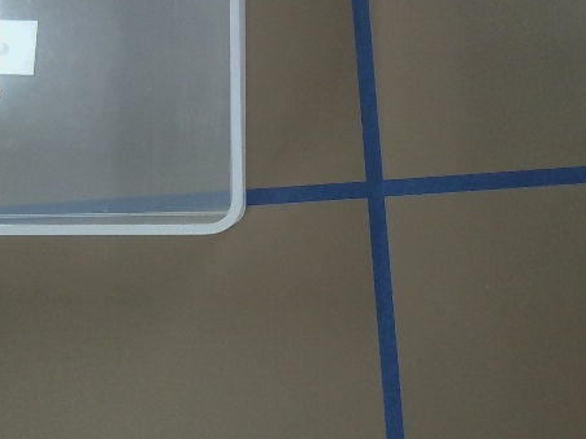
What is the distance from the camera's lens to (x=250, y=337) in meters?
0.354

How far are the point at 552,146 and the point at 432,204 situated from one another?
0.079m

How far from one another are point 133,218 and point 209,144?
2.50 inches

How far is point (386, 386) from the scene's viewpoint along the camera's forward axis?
350 mm

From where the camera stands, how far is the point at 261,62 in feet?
1.194

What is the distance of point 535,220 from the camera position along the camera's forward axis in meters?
0.354

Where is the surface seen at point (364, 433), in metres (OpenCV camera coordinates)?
(0.040, 0.121, 0.348)

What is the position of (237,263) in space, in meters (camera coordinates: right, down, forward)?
(-0.033, 0.026, 0.356)

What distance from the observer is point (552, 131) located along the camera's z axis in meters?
0.357

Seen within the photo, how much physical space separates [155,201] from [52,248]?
67 millimetres

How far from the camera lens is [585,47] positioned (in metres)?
0.360

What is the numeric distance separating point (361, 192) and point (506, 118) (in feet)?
0.315

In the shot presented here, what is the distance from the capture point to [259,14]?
1.200 feet

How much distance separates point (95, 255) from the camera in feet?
1.177

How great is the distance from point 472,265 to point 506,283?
21 mm

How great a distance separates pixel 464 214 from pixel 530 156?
0.171 ft

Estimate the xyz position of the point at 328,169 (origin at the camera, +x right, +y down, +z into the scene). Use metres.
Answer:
(0.021, -0.030, 0.359)

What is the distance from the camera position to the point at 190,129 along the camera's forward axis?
363 millimetres
